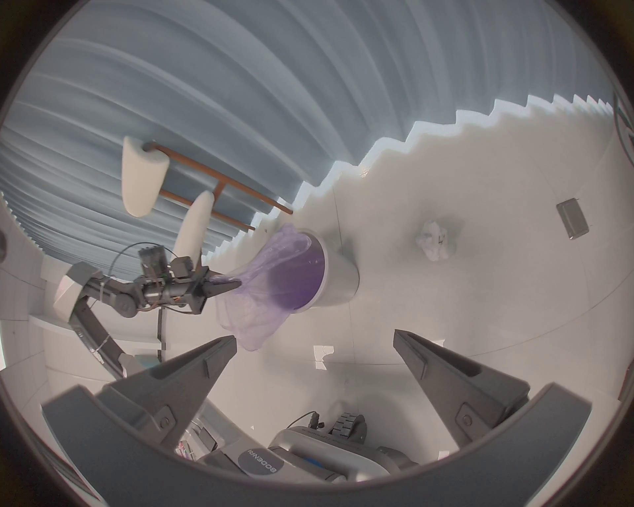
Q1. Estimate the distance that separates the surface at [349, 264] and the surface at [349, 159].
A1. approx 45.4 cm

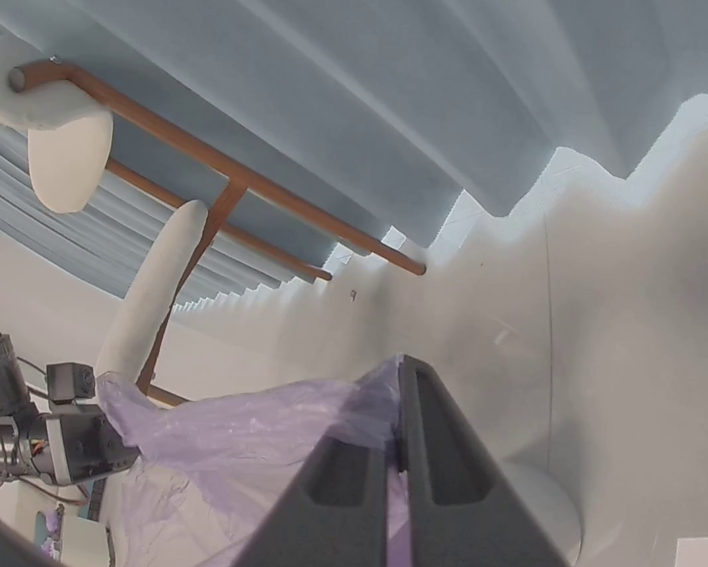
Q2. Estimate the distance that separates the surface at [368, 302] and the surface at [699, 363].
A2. approx 63.4 cm

